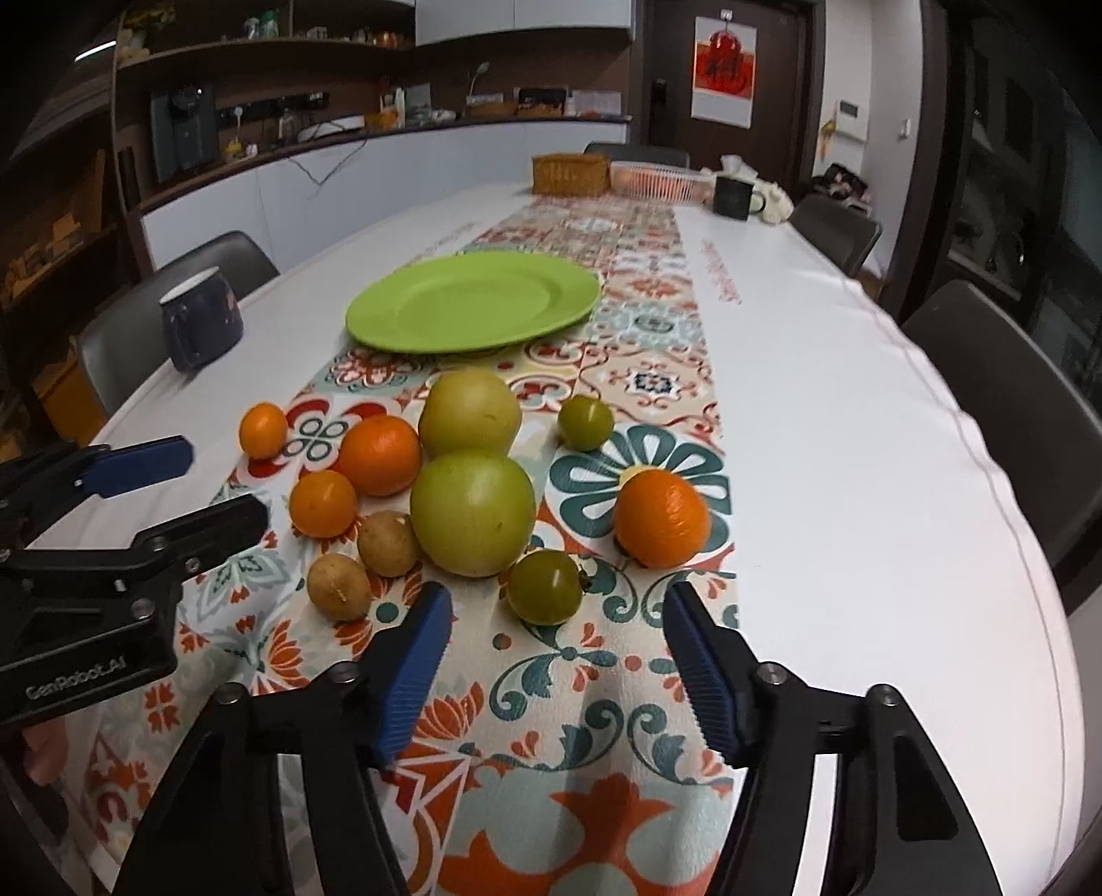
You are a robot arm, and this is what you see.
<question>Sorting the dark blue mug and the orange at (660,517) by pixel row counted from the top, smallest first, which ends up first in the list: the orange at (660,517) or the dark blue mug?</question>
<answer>The dark blue mug.</answer>
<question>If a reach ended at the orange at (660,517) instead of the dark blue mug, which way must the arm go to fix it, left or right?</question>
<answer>Left.</answer>
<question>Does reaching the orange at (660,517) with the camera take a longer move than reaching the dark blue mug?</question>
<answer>No.</answer>
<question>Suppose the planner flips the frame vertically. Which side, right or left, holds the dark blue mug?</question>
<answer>Left.</answer>
